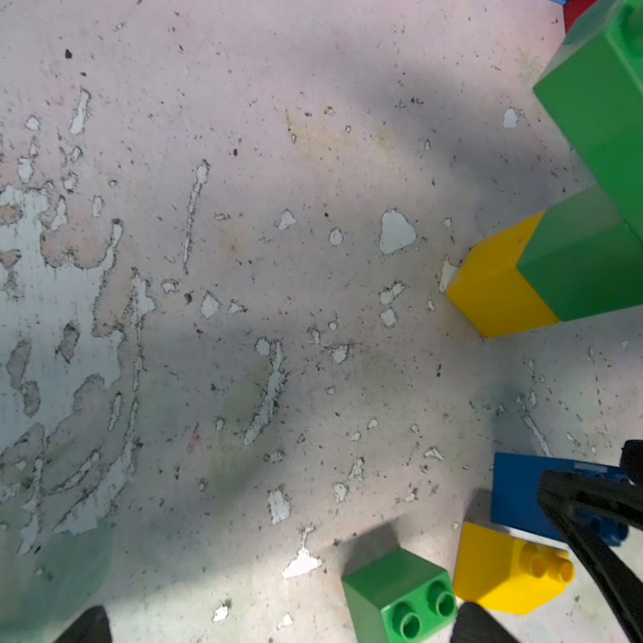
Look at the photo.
<question>Sighting down the gripper, is the small green brick near column 396, row 603 within 3 centimetres of that line? Return a boolean.</question>
<answer>false</answer>
<question>If you want to line up with the yellow brick near column 508, row 569, is it a left or a right move? Tell me briefly.</question>
<answer>Right, judging by the image.</answer>
<question>How far into the scene is the small green brick near column 396, row 603, counting from the camera? Answer in a sentence.</question>
<answer>I'd say 14.4 centimetres.</answer>
